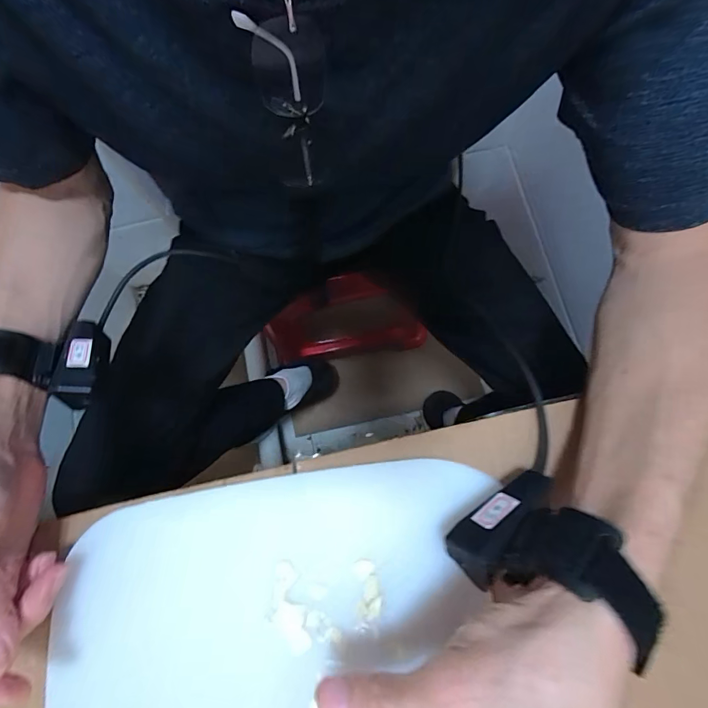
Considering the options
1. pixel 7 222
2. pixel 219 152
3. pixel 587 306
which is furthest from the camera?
pixel 587 306

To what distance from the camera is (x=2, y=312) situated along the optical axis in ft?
1.008

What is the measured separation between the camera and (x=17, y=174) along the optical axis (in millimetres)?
312

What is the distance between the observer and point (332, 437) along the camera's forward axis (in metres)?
1.057

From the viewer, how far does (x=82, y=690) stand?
24.3 centimetres

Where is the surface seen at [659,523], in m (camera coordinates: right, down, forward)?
(0.143, 0.079, 0.193)

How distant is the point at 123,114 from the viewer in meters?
0.260

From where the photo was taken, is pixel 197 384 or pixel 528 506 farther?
pixel 197 384

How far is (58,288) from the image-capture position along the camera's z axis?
0.340 metres

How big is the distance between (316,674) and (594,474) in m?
0.201

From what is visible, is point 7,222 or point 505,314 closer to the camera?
point 7,222

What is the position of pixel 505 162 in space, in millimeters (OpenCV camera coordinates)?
(340, -429, 909)

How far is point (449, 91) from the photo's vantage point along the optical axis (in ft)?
0.820

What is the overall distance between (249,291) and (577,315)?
0.598 meters

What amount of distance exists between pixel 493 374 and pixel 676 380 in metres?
0.323

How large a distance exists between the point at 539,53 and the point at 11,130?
13.48 inches

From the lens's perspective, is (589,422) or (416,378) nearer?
(589,422)

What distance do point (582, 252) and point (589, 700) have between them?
784 mm

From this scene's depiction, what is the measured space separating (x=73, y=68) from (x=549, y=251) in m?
0.829

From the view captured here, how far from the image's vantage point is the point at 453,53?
0.226 metres

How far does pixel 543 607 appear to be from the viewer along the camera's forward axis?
175 millimetres

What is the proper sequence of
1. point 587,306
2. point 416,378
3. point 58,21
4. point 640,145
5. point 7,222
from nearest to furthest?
point 58,21, point 640,145, point 7,222, point 587,306, point 416,378

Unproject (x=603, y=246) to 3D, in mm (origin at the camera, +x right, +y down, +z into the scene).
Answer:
(456, -197, 746)
